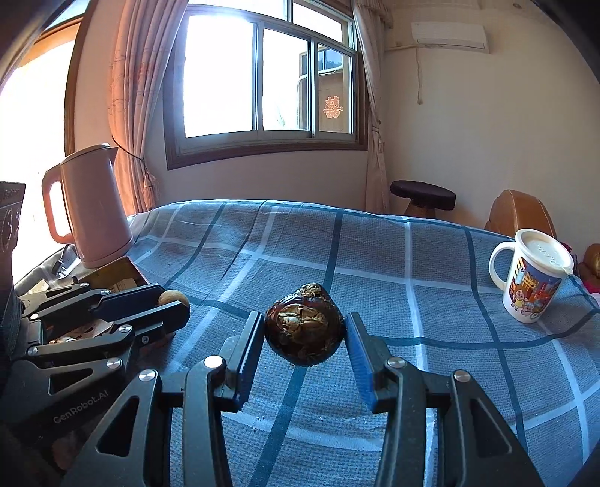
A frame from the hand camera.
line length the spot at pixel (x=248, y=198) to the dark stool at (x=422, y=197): 1334 millimeters
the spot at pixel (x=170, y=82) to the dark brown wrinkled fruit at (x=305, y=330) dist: 1293 millimeters
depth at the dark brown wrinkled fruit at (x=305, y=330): 107 millimeters
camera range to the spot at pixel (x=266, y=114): 1332 millimeters
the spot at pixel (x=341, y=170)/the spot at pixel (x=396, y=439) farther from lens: the spot at pixel (x=341, y=170)
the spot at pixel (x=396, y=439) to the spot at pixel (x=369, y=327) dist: 176 millimeters
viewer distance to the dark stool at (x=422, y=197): 1630 millimeters
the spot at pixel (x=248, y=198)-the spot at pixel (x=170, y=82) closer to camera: the spot at pixel (x=170, y=82)
